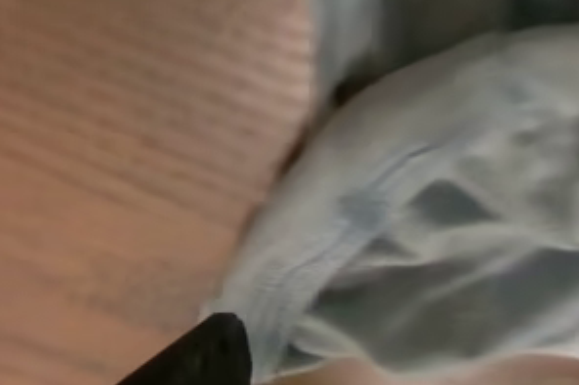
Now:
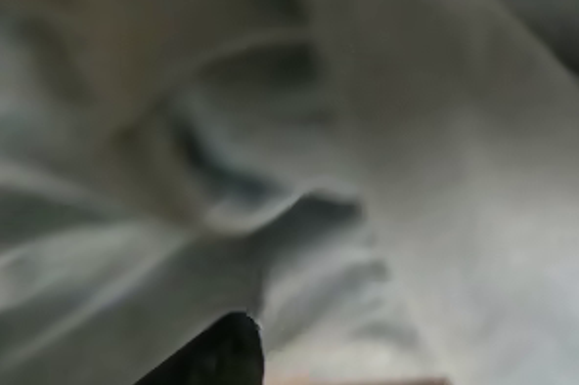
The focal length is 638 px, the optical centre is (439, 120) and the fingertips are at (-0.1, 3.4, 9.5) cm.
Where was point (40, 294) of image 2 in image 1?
[450, 257]
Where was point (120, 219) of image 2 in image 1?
[514, 223]
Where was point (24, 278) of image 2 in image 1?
[449, 246]
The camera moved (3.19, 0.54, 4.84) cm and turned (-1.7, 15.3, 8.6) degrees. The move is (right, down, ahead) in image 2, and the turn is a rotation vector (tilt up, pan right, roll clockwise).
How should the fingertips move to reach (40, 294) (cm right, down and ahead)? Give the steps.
In image 1: (450, 257)
Lens distortion: small
With the camera's turn undone = (450, 257) rotated by (1.7, -15.3, -8.6) degrees = (297, 251)
Shift in x = 297 - 40 = 257 px
Pixels from centre = 297 - 439 = -142 px
Depth = (focal length · move right - pixels from centre · move ahead) / shift = (638 · 3.19 - (-142) · 4.84) / 257 = (2035.22 - (-687.28)) / 257 = 2722.5 / 257 = 10.6 cm
Right of the camera = (x - centre x) · depth / focal length = (40 - 439) · 10.6 / 638 = -6.6 cm
Down from the camera = (y - centre y) · depth / focal length = (294 - 120) · 10.6 / 638 = 2.9 cm
From the fingertips = (right, down, depth) - fingertips = (-6.6, 2.9, 10.6) - (-0.1, 3.4, 9.5) = (-6.5, -0.5, 1.1) cm
Between the fingers? no
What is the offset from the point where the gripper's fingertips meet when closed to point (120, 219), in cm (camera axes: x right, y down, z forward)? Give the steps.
In image 1: (514, 223)
Lens distortion: small
With the camera's turn undone = (514, 223) rotated by (1.7, -15.3, -8.6) degrees = (356, 204)
Shift in x = 356 - 120 = 236 px
Pixels from centre = 356 - 439 = -83 px
Depth = (focal length · move right - pixels from centre · move ahead) / shift = (638 · 3.19 - (-83) · 4.84) / 236 = (2035.22 - (-401.72)) / 236 = 2436.94 / 236 = 10.3 cm
Right of the camera = (x - centre x) · depth / focal length = (120 - 439) · 10.3 / 638 = -5.2 cm
Down from the camera = (y - centre y) · depth / focal length = (219 - 120) · 10.3 / 638 = 1.6 cm
From the fingertips = (right, down, depth) - fingertips = (-5.2, 1.6, 10.3) - (-0.1, 3.4, 9.5) = (-5.1, -1.8, 0.8) cm
Between the fingers? no
